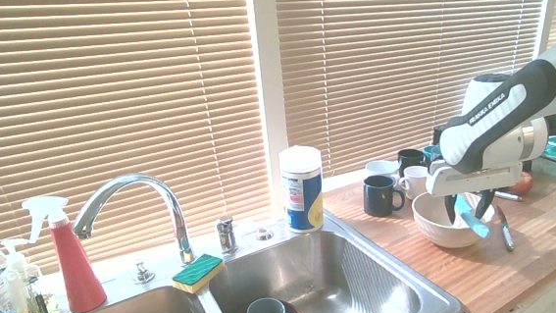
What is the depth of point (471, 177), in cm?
82.0
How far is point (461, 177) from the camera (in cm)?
81.8
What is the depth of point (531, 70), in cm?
49.6
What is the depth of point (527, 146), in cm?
64.4
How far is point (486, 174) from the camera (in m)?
0.822
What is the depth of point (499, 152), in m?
0.637
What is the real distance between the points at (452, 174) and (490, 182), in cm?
9.6
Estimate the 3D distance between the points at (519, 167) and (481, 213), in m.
0.140
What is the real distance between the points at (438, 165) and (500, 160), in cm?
16.7
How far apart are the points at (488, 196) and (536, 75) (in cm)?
42.6
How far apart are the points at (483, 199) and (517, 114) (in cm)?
39.3
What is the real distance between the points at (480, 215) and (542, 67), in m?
0.483
